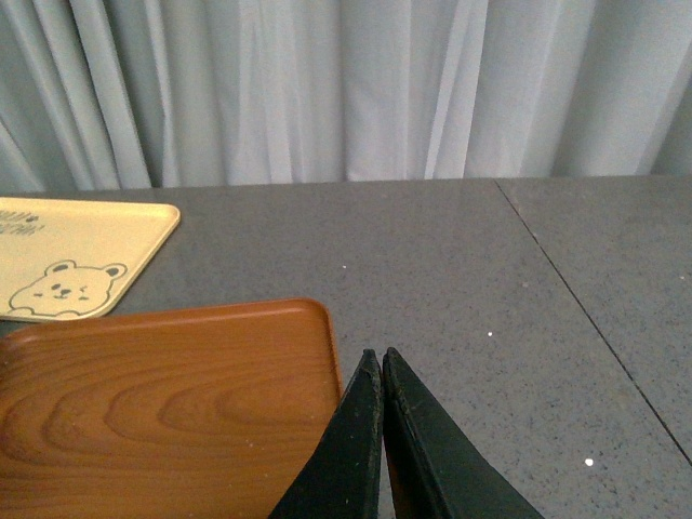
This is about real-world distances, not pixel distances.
The spot at pixel (20, 329) and the spot at pixel (102, 362) are 92 mm apart.
From the viewpoint of this photo, the spot at pixel (20, 329) is 392 mm away.
Ranking the spot at pixel (41, 375) and the spot at pixel (480, 178) by depth, the farther comes out as the spot at pixel (480, 178).
In terms of distance to the camera, between the spot at pixel (102, 362) and the spot at pixel (370, 463) the larger belongs to the spot at pixel (102, 362).
The distance from the camera to the spot at pixel (577, 188) minus the distance to the spot at pixel (275, 310) comes out to 227 mm.
Measured in 3D, the distance from the spot at pixel (577, 188) to the spot at pixel (480, 178) is 146 mm.
The actual distance between the spot at pixel (275, 310) and the spot at pixel (370, 463) is close to 366 mm.
